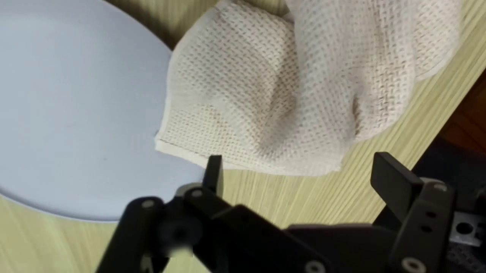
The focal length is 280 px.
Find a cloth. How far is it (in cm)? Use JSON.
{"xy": [243, 86], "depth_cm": 21.0}
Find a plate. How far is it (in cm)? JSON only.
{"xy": [79, 109], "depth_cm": 25.6}
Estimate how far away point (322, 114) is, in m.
0.205
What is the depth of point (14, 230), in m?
0.369
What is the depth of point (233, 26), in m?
0.200
